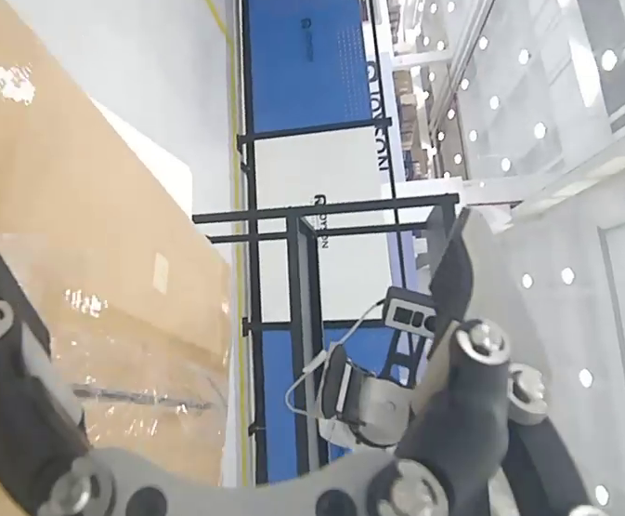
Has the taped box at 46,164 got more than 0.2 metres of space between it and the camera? Nope.
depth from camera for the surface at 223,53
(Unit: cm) ~298.3 centimetres.
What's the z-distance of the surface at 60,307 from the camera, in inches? ~6.1 inches.
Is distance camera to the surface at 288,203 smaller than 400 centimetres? Yep.
